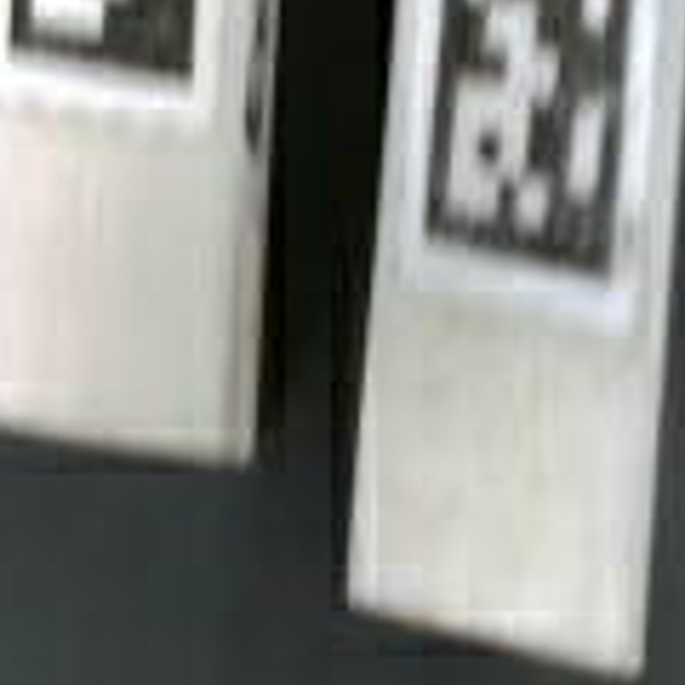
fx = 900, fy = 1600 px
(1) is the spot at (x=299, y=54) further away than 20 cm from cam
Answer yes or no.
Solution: no
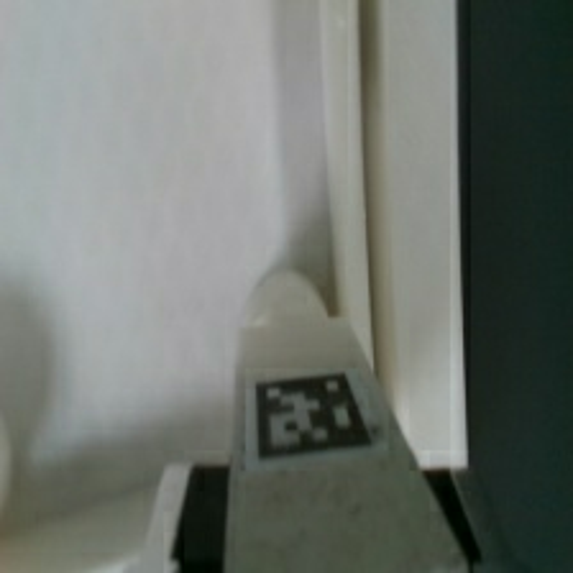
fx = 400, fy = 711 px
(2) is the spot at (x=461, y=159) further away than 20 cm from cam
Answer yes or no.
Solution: no
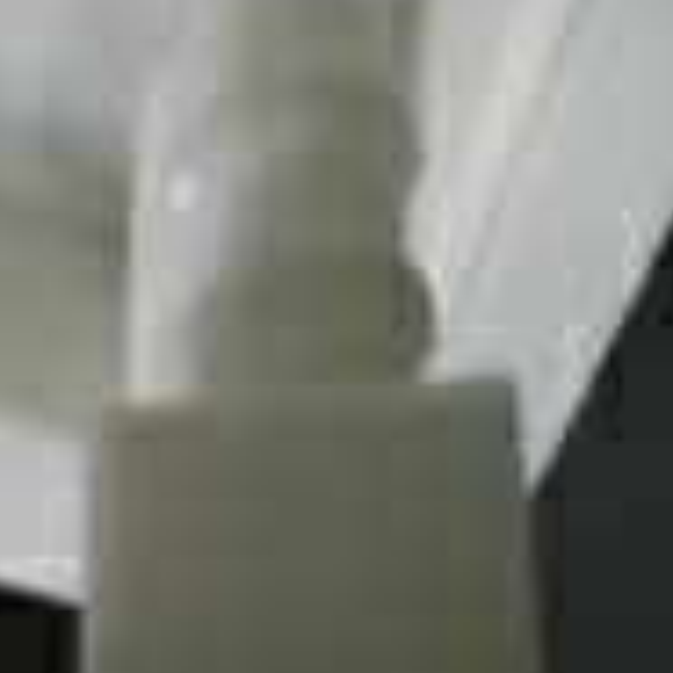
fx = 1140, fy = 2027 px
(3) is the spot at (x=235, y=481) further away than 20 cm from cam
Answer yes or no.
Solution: no
